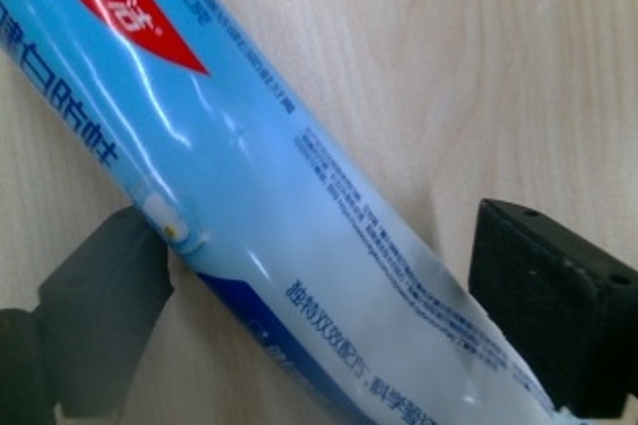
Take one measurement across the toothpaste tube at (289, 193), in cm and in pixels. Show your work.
Actual size ≈ 3.3 cm
Endpoints: (198, 274), (339, 149)
Apparent size = √((339 - 198)² + (274 - 149)²) = 188 px
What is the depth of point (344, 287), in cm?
8.6
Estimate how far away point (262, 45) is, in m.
0.11
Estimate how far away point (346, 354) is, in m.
0.08
